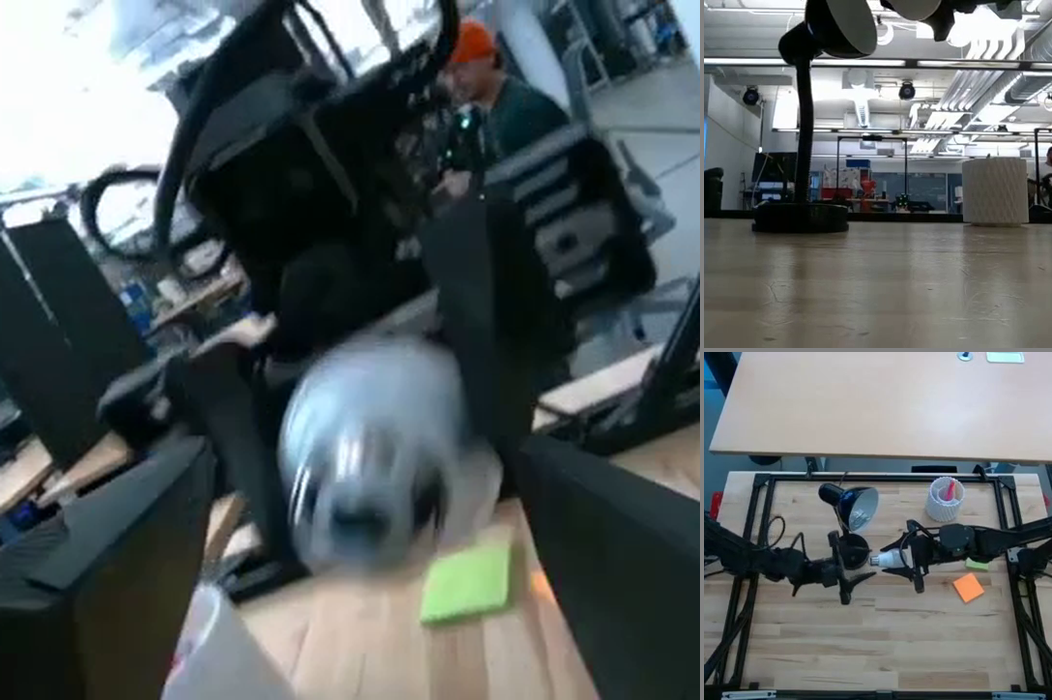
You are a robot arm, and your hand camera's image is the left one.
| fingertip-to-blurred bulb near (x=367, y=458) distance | 5 millimeters |
